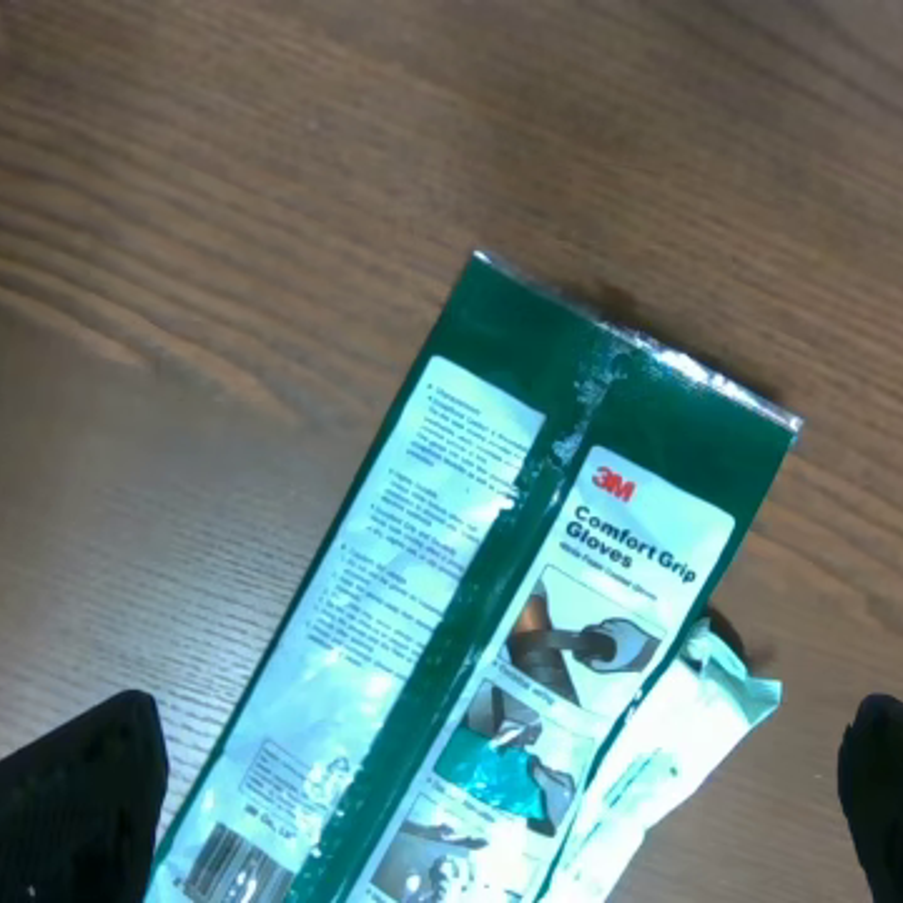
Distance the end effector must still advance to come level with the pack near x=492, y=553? 18.3 cm forward.
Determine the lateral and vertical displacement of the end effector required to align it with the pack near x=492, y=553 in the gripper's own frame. 0.1 cm left; 9.3 cm down.
